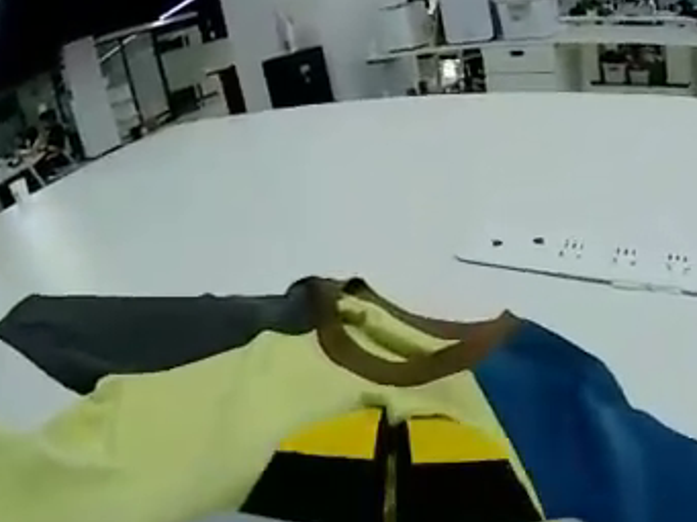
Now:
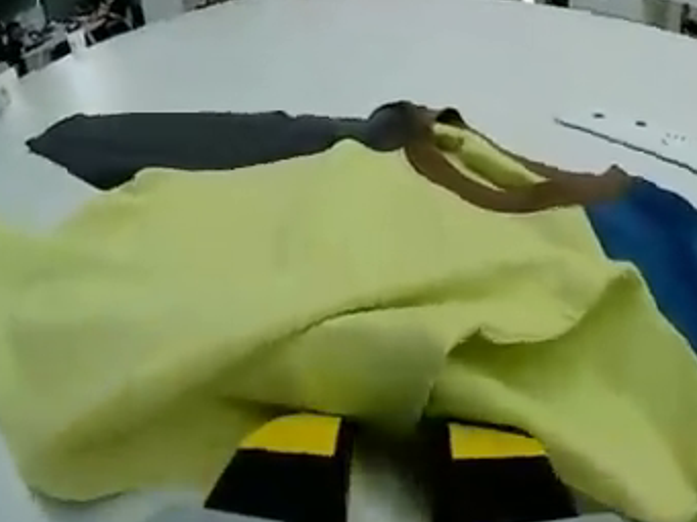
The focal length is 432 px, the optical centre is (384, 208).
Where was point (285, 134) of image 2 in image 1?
[215, 320]
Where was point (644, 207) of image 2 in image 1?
[531, 354]
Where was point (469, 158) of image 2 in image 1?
[372, 332]
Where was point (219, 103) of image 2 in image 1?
[156, 280]
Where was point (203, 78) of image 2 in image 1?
[139, 246]
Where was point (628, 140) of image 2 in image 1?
[525, 264]
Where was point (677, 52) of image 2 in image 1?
[585, 116]
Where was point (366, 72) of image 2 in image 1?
[284, 227]
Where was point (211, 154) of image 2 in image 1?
[155, 348]
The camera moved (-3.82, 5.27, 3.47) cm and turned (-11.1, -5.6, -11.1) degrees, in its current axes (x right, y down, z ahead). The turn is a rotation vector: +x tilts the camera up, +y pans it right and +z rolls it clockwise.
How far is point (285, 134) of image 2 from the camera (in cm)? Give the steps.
Match in image 1: (215, 320)
Lens distortion: too large to triangulate
Depth by eye ≈ 28.9 cm
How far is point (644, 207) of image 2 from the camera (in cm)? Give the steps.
Match in image 1: (531, 354)
Lens distortion: too large to triangulate
Depth by eye ≈ 18.0 cm
